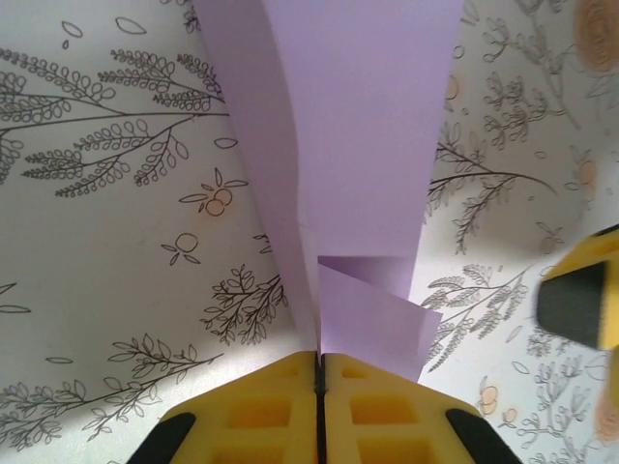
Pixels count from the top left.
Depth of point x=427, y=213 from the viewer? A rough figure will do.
The depth is 6 in.
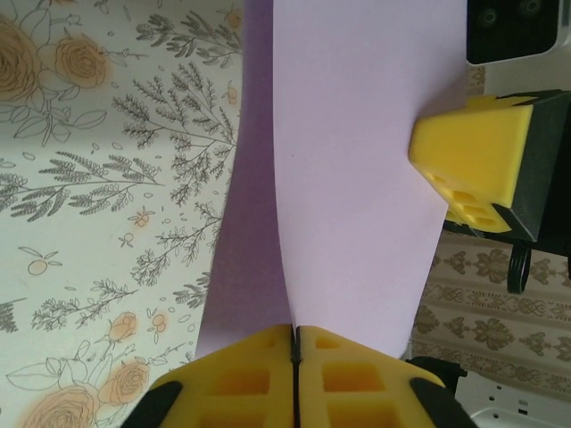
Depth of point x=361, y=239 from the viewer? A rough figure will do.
The depth is 4 in.
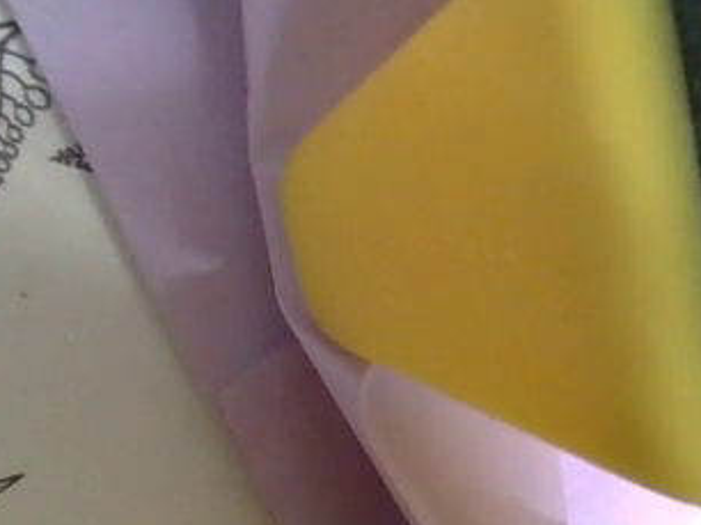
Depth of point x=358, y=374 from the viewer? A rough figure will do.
The depth is 3 in.
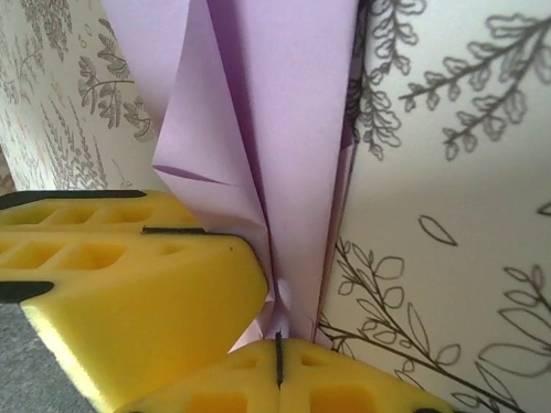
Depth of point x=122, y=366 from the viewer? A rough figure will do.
The depth is 3 in.
